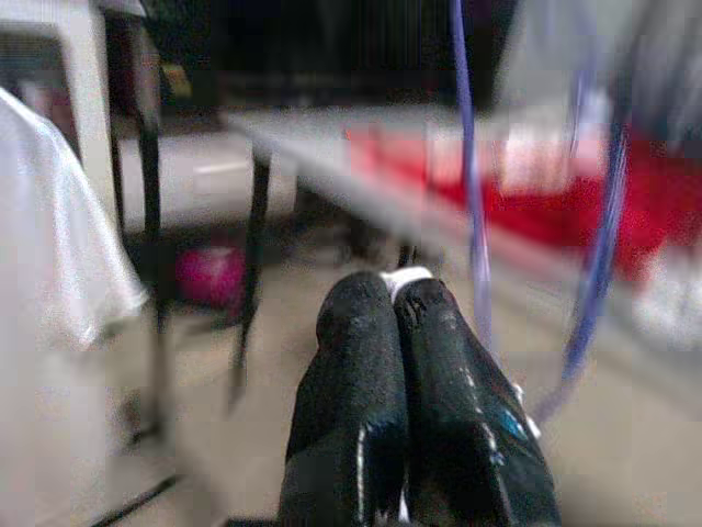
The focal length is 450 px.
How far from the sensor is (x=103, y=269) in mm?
534

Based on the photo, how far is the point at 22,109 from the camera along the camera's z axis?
0.447m

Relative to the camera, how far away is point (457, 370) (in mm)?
64

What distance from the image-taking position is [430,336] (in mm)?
72

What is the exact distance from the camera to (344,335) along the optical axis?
69 mm

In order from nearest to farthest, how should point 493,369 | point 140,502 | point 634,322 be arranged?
point 493,369 → point 634,322 → point 140,502

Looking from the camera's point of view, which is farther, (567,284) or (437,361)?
(567,284)

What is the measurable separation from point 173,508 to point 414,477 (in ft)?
3.172

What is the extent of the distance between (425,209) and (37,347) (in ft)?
1.737

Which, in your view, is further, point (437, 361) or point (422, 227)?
point (422, 227)

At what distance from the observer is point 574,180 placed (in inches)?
21.22

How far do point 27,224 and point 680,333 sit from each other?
0.669 metres

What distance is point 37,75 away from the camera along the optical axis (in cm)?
87.0

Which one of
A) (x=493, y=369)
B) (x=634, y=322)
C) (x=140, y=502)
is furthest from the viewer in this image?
(x=140, y=502)

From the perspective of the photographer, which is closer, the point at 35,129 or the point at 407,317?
the point at 407,317

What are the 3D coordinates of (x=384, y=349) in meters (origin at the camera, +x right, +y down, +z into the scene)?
(0.005, 0.013, 0.067)

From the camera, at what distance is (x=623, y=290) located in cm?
44.9

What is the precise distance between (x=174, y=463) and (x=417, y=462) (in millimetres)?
1014

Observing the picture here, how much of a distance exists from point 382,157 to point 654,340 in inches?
18.21

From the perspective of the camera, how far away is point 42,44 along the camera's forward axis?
84.2 cm

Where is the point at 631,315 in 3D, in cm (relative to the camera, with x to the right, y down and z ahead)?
(25.9, 4.7, 41.7)

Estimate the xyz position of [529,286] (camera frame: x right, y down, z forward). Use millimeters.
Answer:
(183, 22, 469)

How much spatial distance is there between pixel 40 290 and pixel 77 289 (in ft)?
0.156
